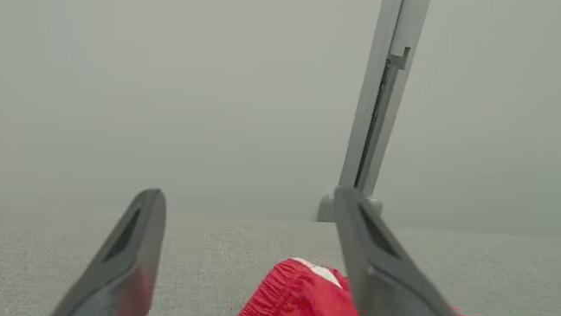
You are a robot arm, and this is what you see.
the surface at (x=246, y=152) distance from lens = 71.2 centimetres
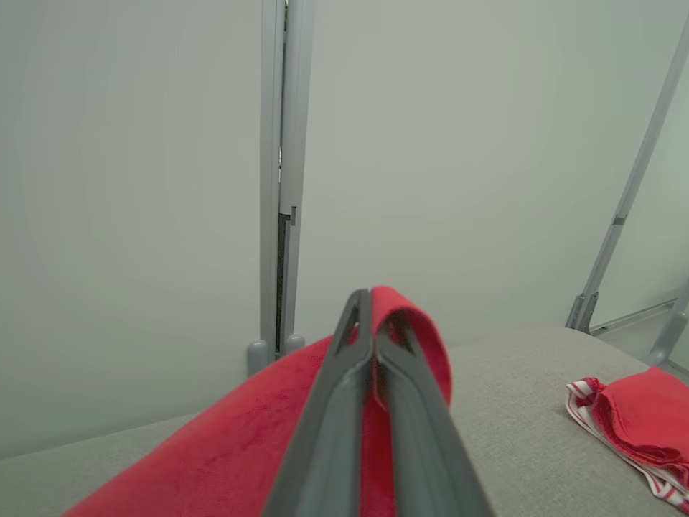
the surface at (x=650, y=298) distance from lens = 127.8 centimetres
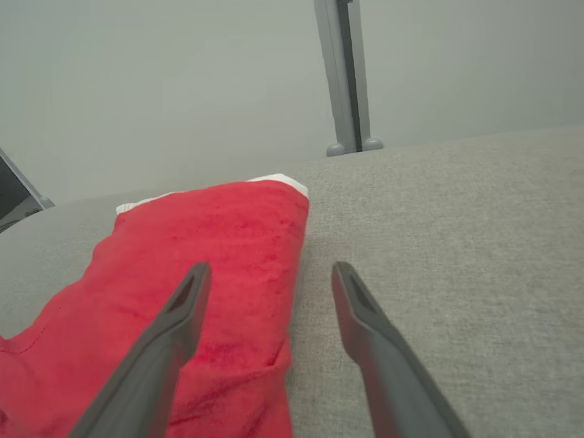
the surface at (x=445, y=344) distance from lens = 13.1 centimetres
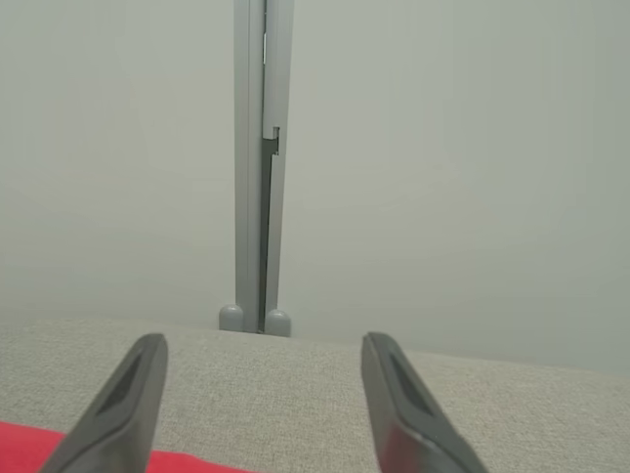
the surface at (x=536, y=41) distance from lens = 60.2 centimetres
